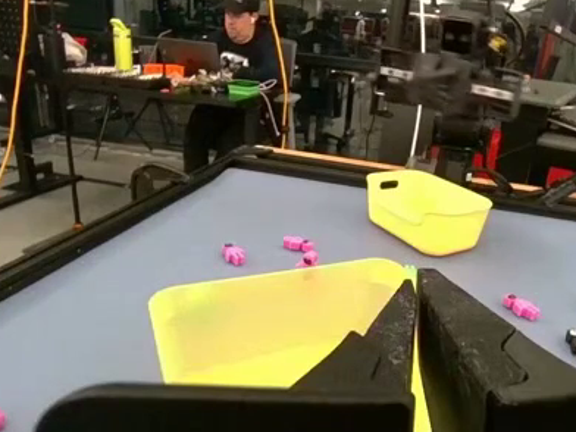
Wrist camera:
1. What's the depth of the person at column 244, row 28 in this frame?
Roughly 2206 millimetres.
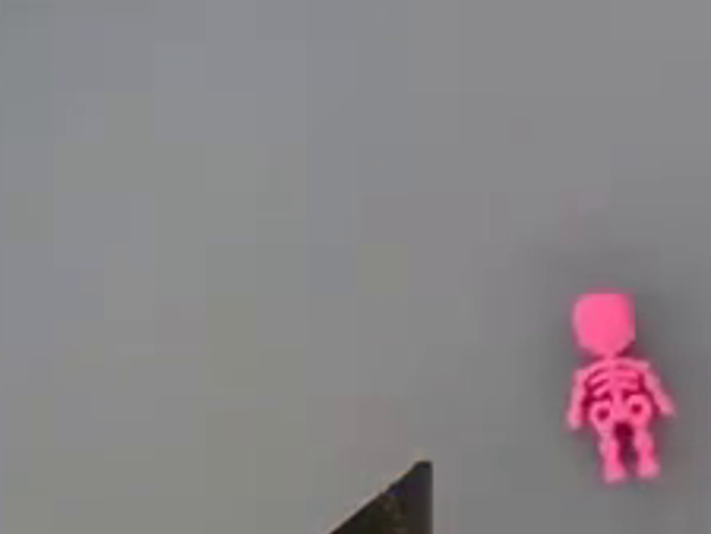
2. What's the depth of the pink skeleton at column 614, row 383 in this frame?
Roughly 182 millimetres.
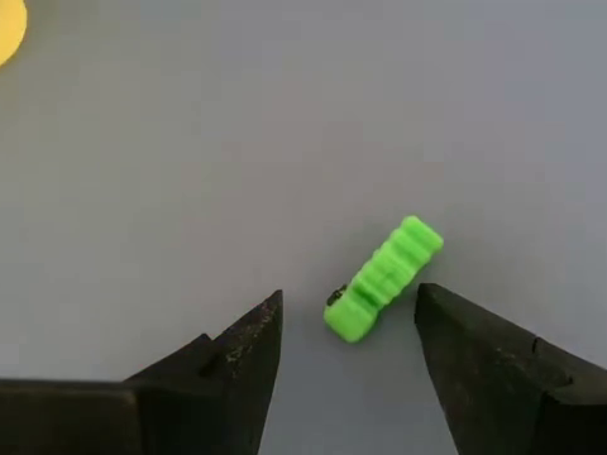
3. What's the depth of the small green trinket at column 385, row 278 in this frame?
Roughly 103 millimetres.
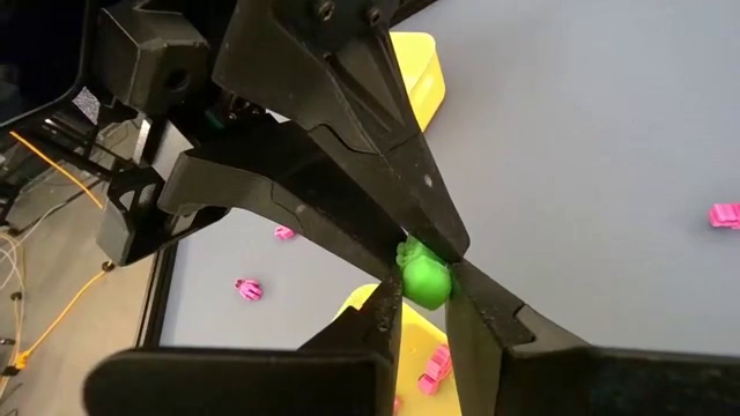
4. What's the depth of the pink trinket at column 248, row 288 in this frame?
Roughly 377 millimetres.
